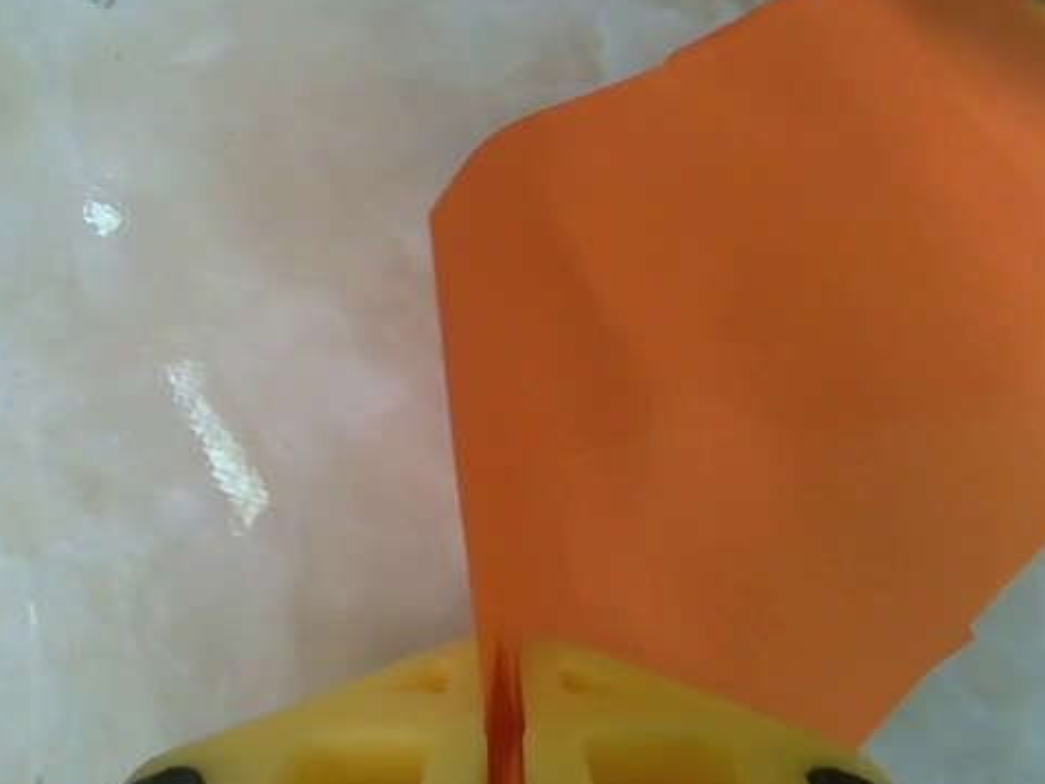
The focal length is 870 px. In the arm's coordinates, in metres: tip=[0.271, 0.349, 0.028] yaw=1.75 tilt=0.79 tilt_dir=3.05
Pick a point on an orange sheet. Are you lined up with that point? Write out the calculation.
Orange sheet: at (819, 304)
Where the gripper would land if lowered straight down: (470, 668)
Offset right in the picture ≈ 0.053 m
Offset up in the picture ≈ 0.052 m
Picture right, in the arm's axes = (cos(yaw), sin(yaw)) = (cos(1.75), sin(1.75)) = (-0.178, 0.984)
Picture up, in the arm's axes = (-sin(yaw), cos(yaw)) = (-0.984, -0.178)
Move = offset right × picture right + offset up × picture up = 0.053 × (-0.178, 0.984) + 0.052 × (-0.984, -0.178) = (-0.061, 0.043) m
New position = tip + move = (0.271, 0.349) + (-0.061, 0.043) = (0.210, 0.392) m
Distance to move = √((-0.061)² + 0.043²) = 0.075 m
Lined up (within 0.02 m)? 0.075 ≥ 0.02, so no
